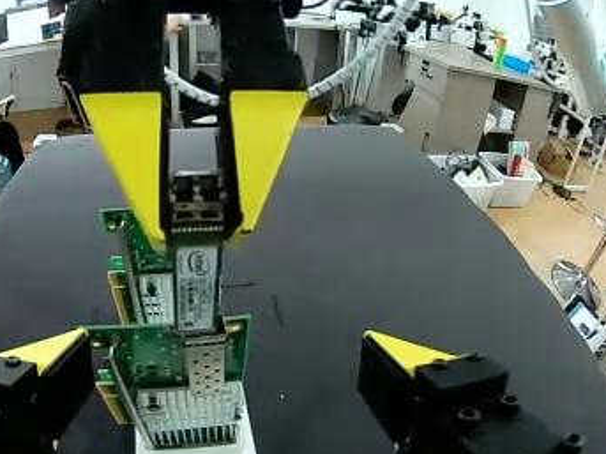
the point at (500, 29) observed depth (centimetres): 292.5
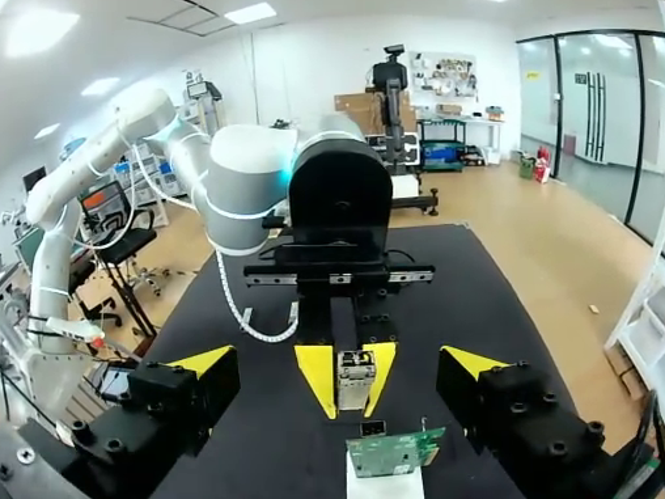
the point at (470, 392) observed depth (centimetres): 7.5
